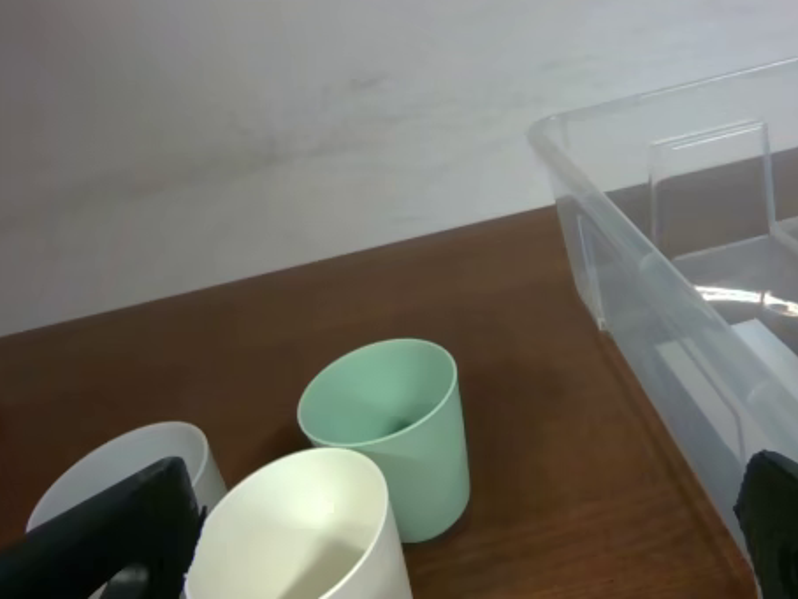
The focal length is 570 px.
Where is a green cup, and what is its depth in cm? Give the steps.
Position in the image: (380, 399)
Edges: (343, 356), (468, 494)
Span in pixels = √((468 - 343)² + (494 - 356)²) = 186 px
True span ≈ 9.8 cm
Distance from the camera = focal length × true span / span in pixels = 570 × 9.8 / 186 = 30.0 cm
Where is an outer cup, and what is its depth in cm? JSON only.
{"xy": [299, 540], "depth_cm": 25.4}
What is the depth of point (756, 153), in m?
0.454
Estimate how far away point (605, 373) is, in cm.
37.7
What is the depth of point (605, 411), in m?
0.347
